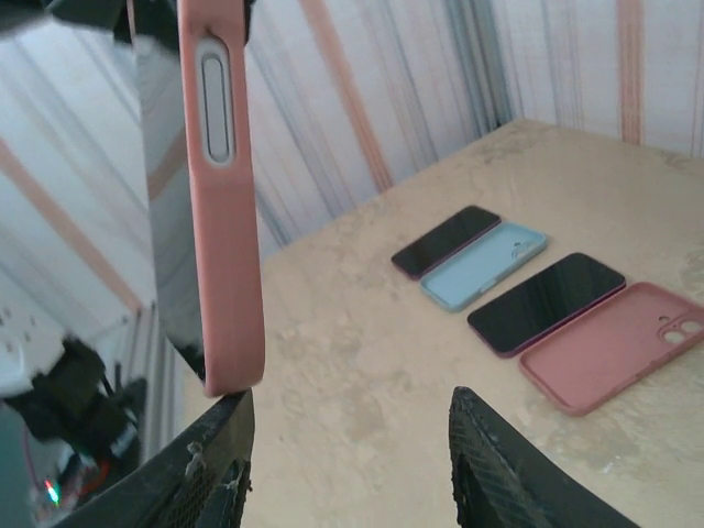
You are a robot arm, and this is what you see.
The direct distance between the pink case seen at (616,347) and the blue case seen at (484,267) works out to seventeen centimetres.
The blue case seen at (484,267) sits fifty-one centimetres from the camera.
The vector from the spot at (237,427) to the cased phone seen at (222,220) has a length of four centimetres.
The range from the camera to the cased phone seen at (222,220) is seven centimetres.
From where the picture was taken, the pink case seen at (616,347) is about thirty-seven centimetres away.
The spot at (482,435) lies at roughly seven centimetres from the camera.
Comparing the spot at (376,30) with the spot at (237,427), the object at greater depth is the spot at (376,30).
The estimated depth of the spot at (646,213) from the camera is forty-nine centimetres.
